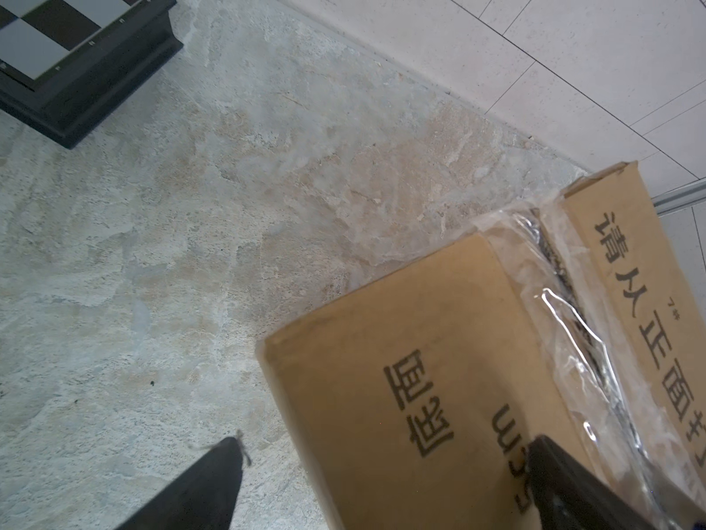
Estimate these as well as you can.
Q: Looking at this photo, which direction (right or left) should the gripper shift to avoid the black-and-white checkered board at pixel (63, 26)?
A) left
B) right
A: B
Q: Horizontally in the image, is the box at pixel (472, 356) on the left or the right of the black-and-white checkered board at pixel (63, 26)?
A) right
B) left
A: A
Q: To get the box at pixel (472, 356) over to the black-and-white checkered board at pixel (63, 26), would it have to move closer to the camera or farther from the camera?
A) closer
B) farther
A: B
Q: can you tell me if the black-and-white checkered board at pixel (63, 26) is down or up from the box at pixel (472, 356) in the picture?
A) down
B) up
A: B
